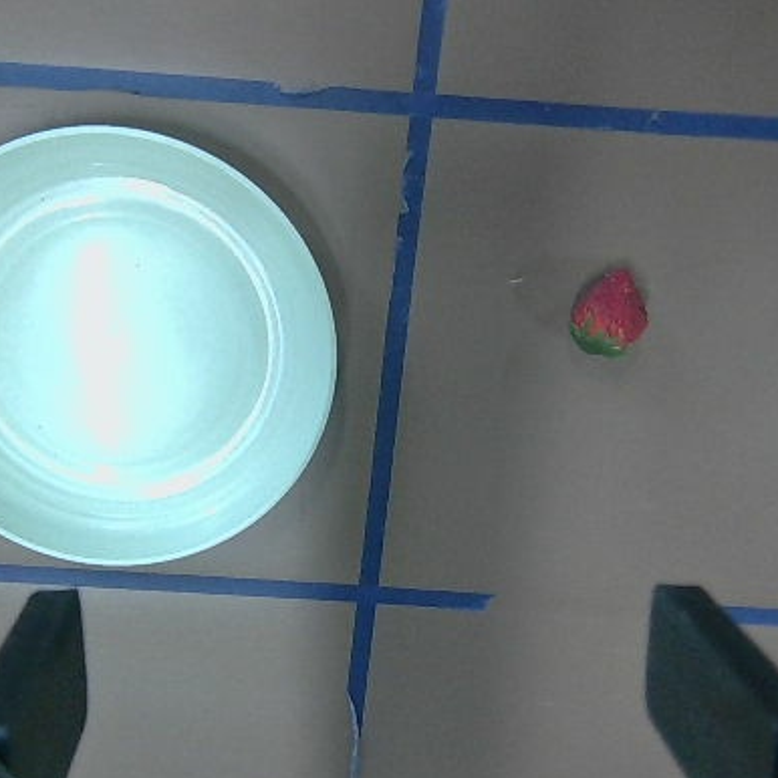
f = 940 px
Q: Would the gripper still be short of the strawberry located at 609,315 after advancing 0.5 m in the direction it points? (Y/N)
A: N
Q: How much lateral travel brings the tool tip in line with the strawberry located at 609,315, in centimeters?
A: right by 11.7 cm
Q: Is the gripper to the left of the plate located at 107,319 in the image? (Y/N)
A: N
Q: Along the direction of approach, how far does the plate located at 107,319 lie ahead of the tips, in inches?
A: about 10.5 in
